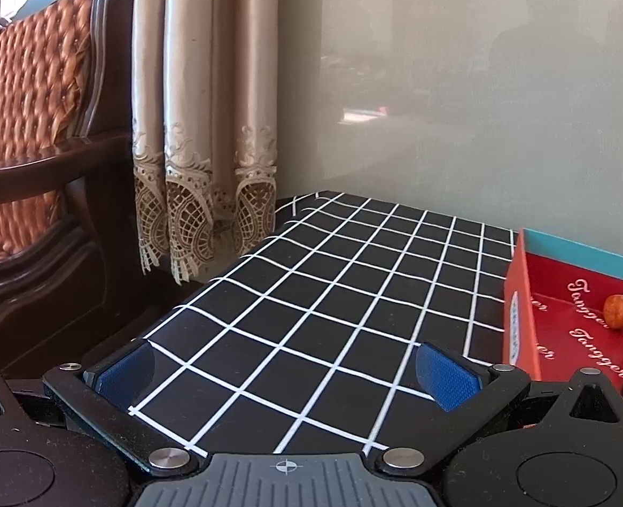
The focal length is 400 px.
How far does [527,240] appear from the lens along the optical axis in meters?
0.31

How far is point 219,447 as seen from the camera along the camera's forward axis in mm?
175

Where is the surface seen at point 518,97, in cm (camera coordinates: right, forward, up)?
(27.4, 44.5, 20.1)

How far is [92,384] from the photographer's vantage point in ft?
0.28

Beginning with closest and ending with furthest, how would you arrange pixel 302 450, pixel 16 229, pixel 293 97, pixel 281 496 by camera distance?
pixel 281 496
pixel 302 450
pixel 293 97
pixel 16 229

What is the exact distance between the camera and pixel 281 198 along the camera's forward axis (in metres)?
0.65

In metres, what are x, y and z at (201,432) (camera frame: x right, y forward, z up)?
(-0.054, 0.182, -0.091)

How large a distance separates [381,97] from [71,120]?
0.48 m

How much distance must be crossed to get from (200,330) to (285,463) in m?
0.21

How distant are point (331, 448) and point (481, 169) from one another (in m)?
0.44

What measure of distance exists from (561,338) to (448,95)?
0.35m

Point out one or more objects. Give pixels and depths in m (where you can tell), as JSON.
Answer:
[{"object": "box", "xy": [520, 327]}, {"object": "curtain", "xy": [202, 91], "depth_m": 0.472}]

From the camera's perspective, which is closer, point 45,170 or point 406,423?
point 406,423

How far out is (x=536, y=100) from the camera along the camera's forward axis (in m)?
0.43

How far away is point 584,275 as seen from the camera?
296mm

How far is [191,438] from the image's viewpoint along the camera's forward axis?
0.583 feet

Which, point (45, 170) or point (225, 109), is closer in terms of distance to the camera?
point (45, 170)

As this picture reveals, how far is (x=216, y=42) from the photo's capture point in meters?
0.47
